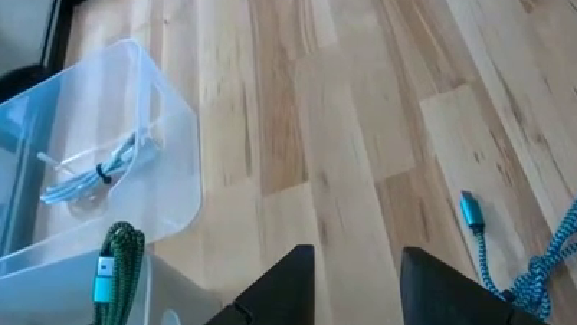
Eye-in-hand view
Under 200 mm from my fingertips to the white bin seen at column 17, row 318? no
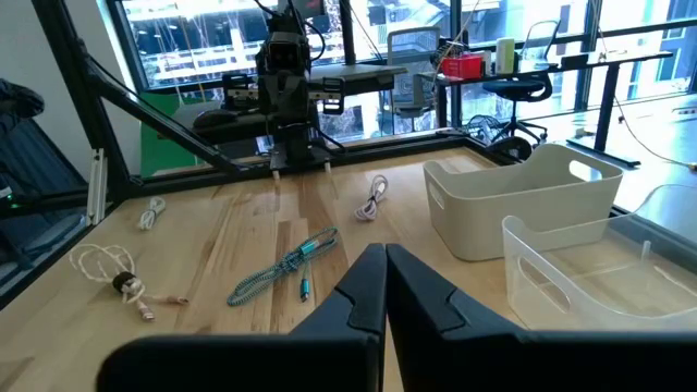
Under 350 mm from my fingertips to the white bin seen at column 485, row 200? yes
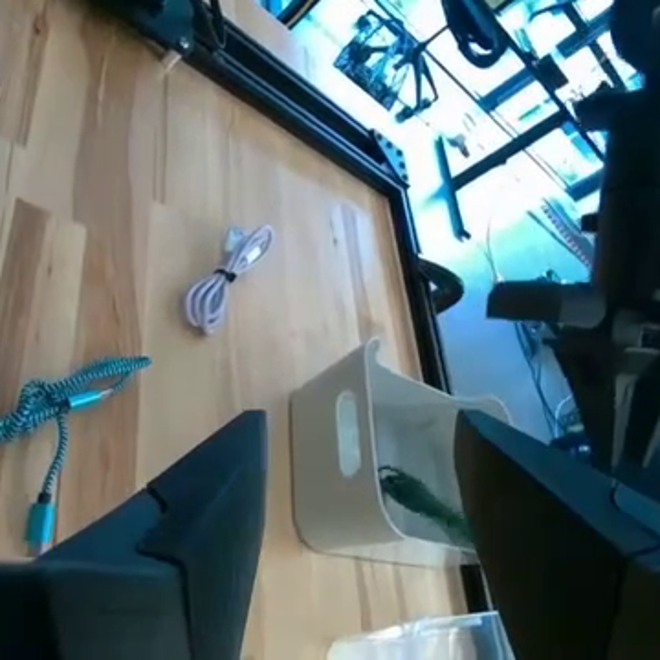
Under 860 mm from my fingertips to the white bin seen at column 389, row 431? yes
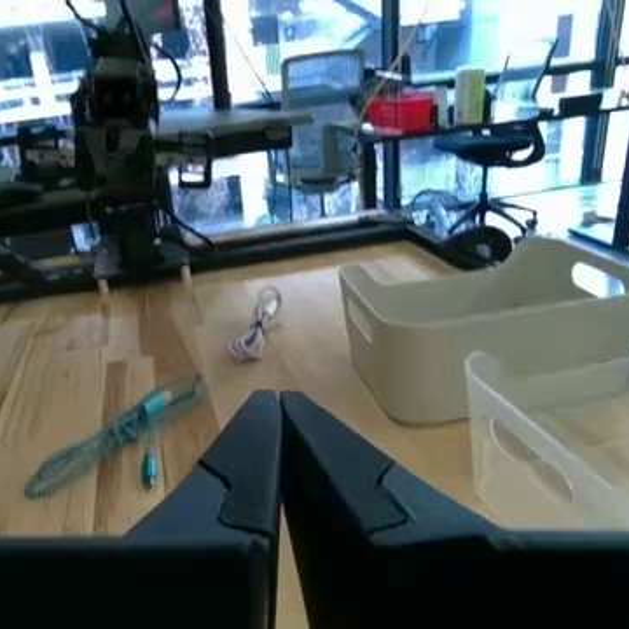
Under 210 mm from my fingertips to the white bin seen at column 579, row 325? no
